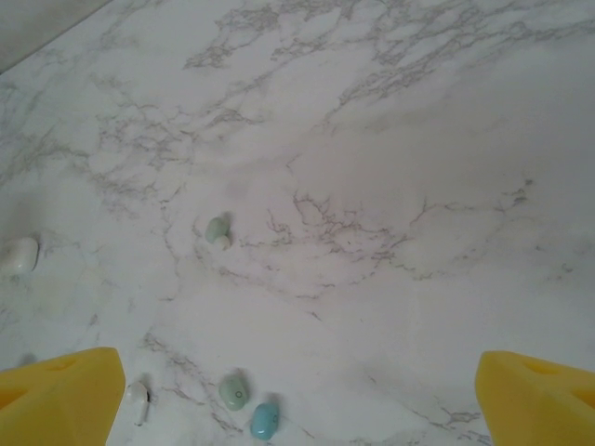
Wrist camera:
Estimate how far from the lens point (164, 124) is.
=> 14.7 inches
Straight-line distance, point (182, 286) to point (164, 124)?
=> 6.9 inches
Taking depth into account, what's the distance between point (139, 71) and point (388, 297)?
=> 15.2 inches
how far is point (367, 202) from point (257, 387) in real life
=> 5.7 inches
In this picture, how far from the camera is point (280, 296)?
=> 10.0 inches
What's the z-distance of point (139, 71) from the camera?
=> 16.7 inches
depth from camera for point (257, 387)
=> 9.8 inches
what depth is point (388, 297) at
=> 8.5 inches
